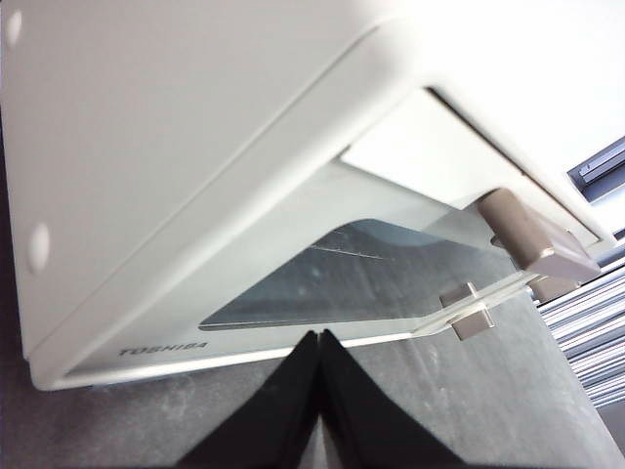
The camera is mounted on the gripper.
- Estimate how far the surface at (509, 447) lies from the surface at (601, 447) in the physical scene. Answer in a sentence.
- The vector from the surface at (601, 447) to the surface at (509, 447) has a length of 40.2 centimetres.
- What is the Euclidean distance between the surface at (41, 300) and the surface at (376, 337)? Answer in a sentence.
- The distance of the surface at (41, 300) from the surface at (376, 337) is about 24.9 centimetres.
- Report the depth value at the surface at (601, 447). Answer in a sentence.
- Judging by eye, the surface at (601, 447) is 76.8 centimetres from the camera.
- Need to know the nearer one: the surface at (501, 289) or the surface at (41, 300). Answer in a sentence.
- In the depth comparison of the surface at (501, 289) and the surface at (41, 300), the closer one is the surface at (41, 300).
- Hey, which is nearer the camera, the surface at (441, 149) or the surface at (606, 446)? Answer in a sentence.
- Of the surface at (441, 149) and the surface at (606, 446), the one in front from the camera's view is the surface at (441, 149).
- How far does the surface at (376, 337) lie from the point of view of this shot? Answer in a sentence.
- The estimated depth of the surface at (376, 337) from the camera is 35.5 centimetres.
- Need depth of the surface at (509, 447) from the camera. Answer in a sentence.
- The surface at (509, 447) appears at a camera distance of 50.4 centimetres.
